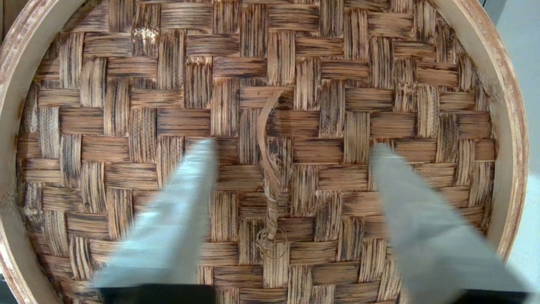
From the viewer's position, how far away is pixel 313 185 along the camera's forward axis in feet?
0.458

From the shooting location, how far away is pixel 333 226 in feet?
0.469

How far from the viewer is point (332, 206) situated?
0.141 metres

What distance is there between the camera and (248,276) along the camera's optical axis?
0.147 metres

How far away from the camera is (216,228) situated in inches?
5.62

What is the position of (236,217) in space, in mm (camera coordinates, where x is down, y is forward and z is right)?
(33, 142, -18)

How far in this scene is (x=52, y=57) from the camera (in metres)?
0.132

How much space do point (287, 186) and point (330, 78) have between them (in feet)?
0.187

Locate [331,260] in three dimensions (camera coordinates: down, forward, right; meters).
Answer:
(0.057, 0.146, 0.033)

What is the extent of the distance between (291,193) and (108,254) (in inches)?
4.06

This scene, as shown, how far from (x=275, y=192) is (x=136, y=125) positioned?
77 millimetres

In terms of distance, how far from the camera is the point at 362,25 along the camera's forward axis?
12.9 cm

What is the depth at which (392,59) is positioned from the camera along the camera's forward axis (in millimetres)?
132

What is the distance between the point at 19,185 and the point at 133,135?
0.068 m

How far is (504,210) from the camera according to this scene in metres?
0.142

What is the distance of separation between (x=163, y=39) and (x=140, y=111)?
1.42 inches

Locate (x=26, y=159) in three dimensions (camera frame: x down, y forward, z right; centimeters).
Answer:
(0.3, 14.0, -12.5)

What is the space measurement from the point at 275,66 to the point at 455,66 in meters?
0.090
